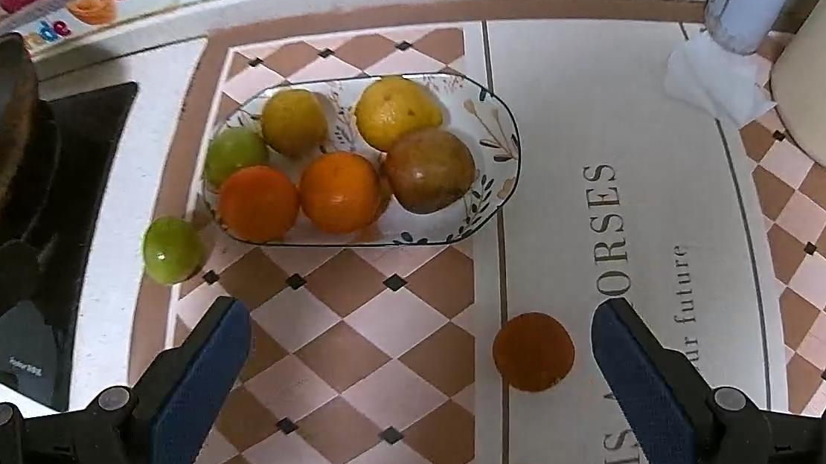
To move the view from the brownish fruit at (428, 165) over to the green fruit at (172, 249), should the camera pan left or right?
left
Between the claim that the green fruit at (172, 249) is further left than the brownish fruit at (428, 165) and the claim that the brownish fruit at (428, 165) is further left than the green fruit at (172, 249), which is mistaken, the first claim or the second claim?
the second claim
